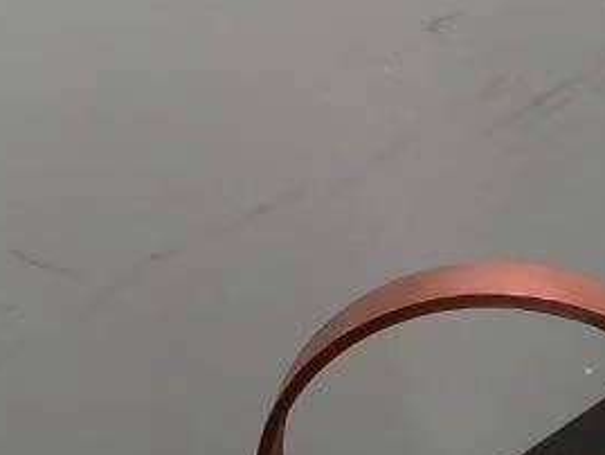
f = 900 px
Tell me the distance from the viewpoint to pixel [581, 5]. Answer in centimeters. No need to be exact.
47 cm.
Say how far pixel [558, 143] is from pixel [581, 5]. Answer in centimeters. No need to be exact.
7 cm.
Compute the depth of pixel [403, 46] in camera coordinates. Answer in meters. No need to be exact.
0.44 m.
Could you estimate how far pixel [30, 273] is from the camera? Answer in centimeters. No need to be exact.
41 cm.
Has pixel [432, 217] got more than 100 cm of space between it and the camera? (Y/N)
N.
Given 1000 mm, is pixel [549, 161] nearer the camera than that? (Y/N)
Y.
